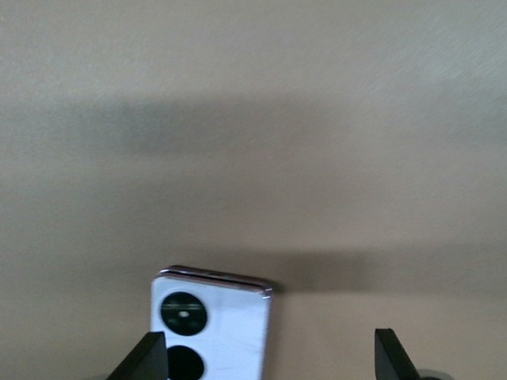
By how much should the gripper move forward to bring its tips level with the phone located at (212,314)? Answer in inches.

2.1 in

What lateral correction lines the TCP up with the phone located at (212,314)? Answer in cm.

4.0 cm to the left

